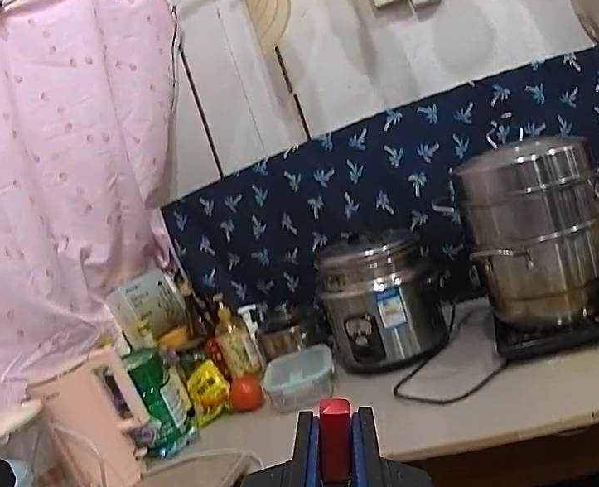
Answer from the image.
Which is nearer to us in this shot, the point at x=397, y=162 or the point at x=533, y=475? The point at x=533, y=475
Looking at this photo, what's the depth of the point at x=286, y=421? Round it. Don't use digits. Ninety-six centimetres
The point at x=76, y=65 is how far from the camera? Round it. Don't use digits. One hundred eighteen centimetres
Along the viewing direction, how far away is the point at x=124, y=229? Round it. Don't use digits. One hundred thirty centimetres
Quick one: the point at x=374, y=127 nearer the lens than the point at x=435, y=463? No
